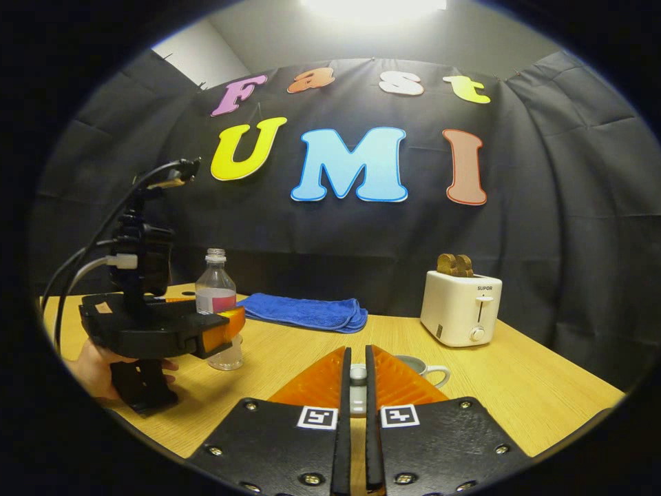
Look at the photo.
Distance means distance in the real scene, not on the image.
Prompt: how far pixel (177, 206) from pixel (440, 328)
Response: About 99.7 centimetres

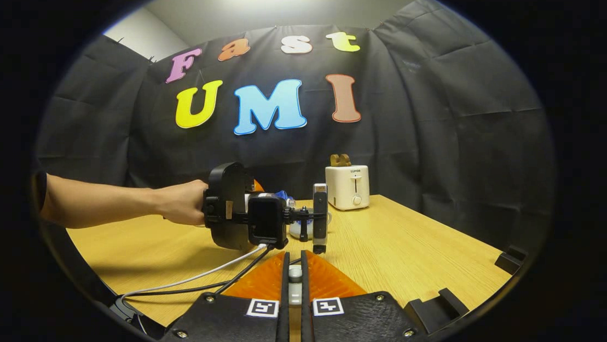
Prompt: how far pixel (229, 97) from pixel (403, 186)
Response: About 100.0 centimetres

